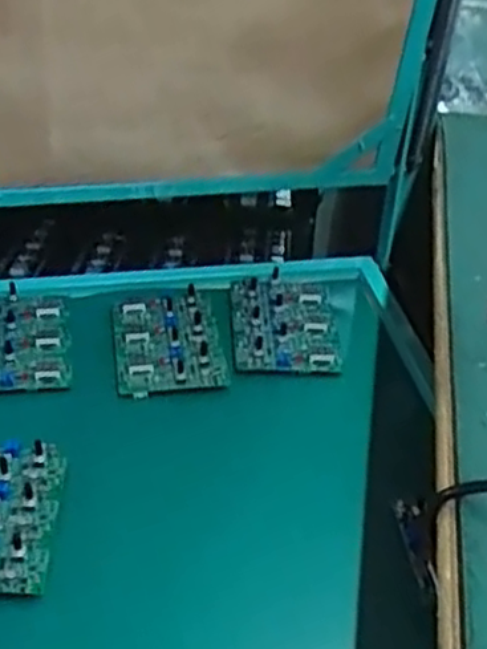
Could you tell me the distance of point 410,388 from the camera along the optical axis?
2.709 feet

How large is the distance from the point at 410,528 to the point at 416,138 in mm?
412

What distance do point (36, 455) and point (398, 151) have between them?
0.478m

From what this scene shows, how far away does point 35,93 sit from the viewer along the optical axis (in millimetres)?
777

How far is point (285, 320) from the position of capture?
2.939 ft

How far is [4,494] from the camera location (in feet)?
2.252

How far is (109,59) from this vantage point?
0.899 metres

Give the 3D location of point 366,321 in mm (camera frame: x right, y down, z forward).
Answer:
(126, -2, 918)

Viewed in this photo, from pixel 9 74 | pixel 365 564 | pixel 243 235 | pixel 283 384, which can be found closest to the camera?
pixel 365 564

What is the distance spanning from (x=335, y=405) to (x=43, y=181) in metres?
0.366

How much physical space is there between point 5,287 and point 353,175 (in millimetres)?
384

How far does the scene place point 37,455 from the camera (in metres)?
0.719

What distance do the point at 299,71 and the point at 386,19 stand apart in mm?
87

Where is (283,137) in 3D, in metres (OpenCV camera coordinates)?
(0.038, -0.182, 0.870)

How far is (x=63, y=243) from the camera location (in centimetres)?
128.0

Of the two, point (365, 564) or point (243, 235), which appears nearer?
point (365, 564)

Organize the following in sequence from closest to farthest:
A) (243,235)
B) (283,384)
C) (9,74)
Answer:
1. (9,74)
2. (283,384)
3. (243,235)

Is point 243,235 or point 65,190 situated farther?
point 243,235

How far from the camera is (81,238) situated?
4.176 feet

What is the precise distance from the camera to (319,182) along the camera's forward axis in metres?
0.917

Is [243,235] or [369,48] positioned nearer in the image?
[369,48]

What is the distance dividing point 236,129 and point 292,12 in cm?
12.5

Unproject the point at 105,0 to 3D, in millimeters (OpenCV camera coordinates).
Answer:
(-123, -288, 785)
